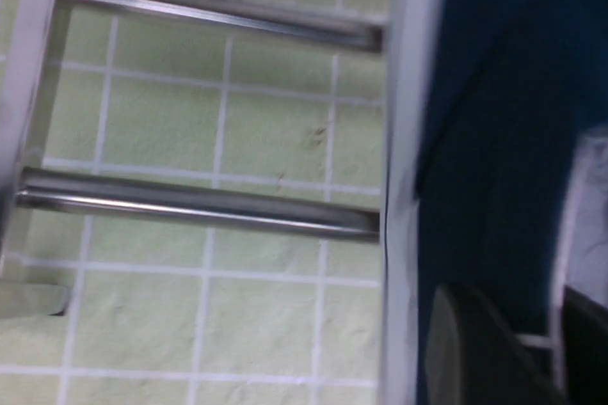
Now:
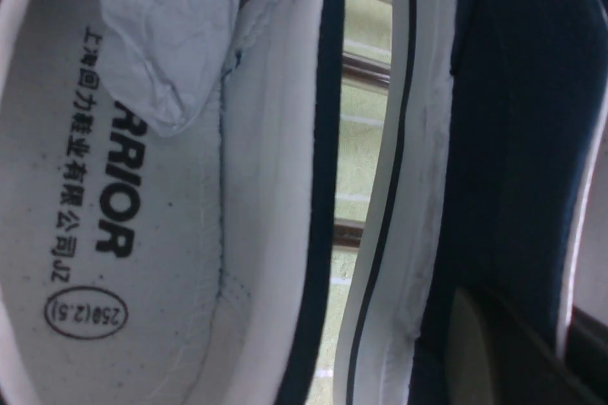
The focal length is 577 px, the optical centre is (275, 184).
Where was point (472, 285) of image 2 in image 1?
on the gripper
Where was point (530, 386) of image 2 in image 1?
on the gripper
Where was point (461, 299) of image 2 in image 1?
on the gripper
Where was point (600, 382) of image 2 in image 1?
on the gripper
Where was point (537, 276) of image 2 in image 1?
on the gripper
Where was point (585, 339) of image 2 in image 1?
on the gripper
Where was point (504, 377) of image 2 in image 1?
on the gripper
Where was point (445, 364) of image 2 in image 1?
on the gripper
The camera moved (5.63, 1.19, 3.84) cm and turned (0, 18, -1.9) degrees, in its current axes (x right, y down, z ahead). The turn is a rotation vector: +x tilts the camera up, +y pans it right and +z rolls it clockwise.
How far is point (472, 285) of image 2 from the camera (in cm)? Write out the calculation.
In image 1: it moves with the camera, so can't triangulate
Depth by eye ≈ 11.1 cm
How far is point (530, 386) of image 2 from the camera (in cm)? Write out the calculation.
In image 1: it moves with the camera, so can't triangulate
Depth by eye ≈ 8.5 cm
